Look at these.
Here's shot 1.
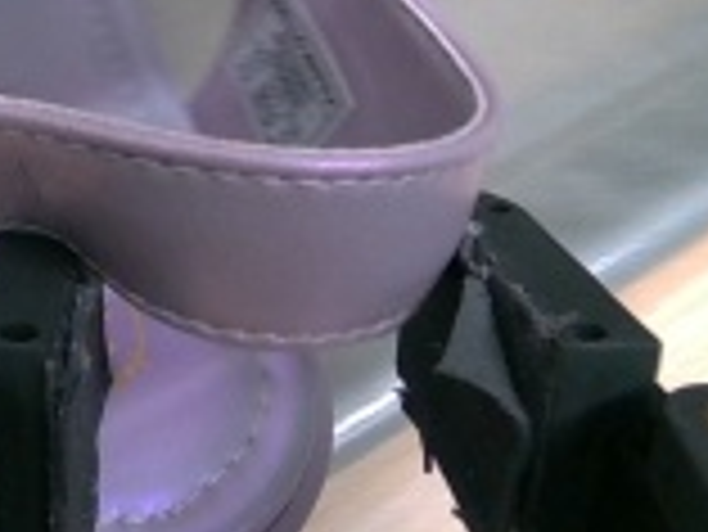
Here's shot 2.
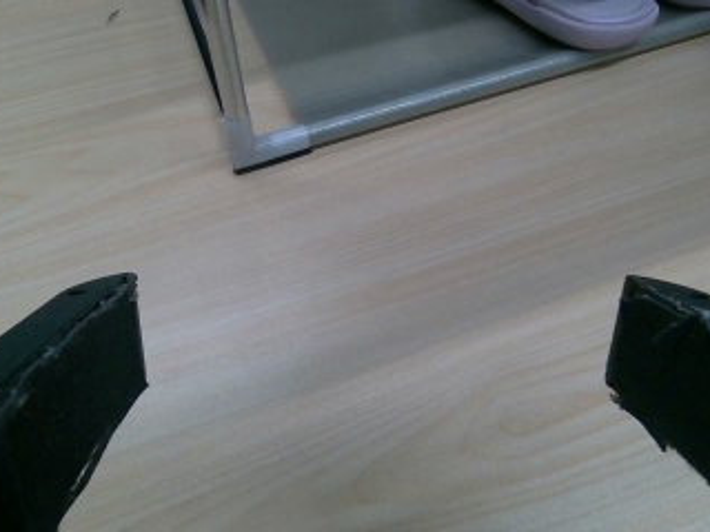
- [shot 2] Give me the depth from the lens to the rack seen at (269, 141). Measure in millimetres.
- It's about 214 mm away.
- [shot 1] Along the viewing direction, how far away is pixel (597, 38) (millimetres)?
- Estimated at 177 mm.
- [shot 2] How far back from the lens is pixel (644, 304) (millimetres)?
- 85 mm, roughly.
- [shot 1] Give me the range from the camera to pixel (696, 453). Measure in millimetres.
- Looks like 73 mm.
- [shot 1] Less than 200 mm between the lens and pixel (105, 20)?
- Yes.
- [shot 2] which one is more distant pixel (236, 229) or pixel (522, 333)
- Pixel (236, 229), it's more distant.
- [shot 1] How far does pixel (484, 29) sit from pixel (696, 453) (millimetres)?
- 113 mm or so.
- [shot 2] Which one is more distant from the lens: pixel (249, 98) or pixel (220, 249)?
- Pixel (249, 98) is the farther one.
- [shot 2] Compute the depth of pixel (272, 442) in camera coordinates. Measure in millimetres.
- It's about 153 mm away.
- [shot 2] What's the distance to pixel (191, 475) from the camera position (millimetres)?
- 148 mm, roughly.
